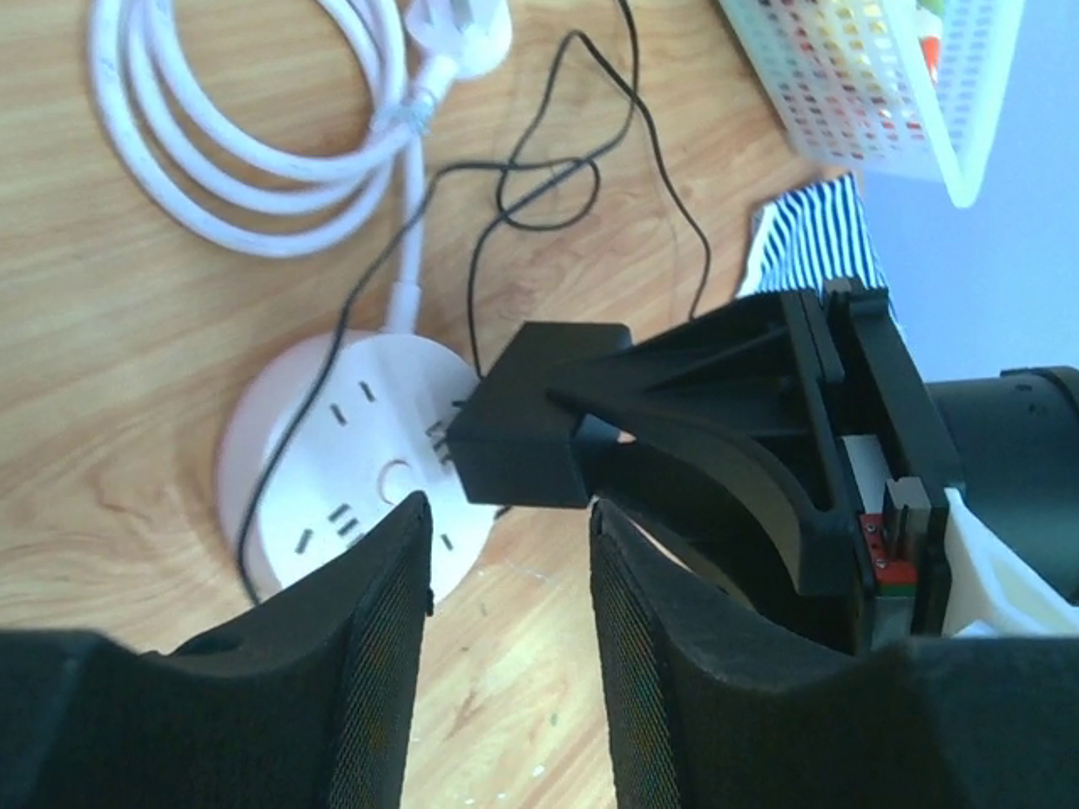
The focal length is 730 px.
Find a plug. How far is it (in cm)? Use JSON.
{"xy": [452, 34], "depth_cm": 25.7}
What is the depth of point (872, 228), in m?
0.659
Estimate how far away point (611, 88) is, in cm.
35.0
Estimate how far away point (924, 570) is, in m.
0.142
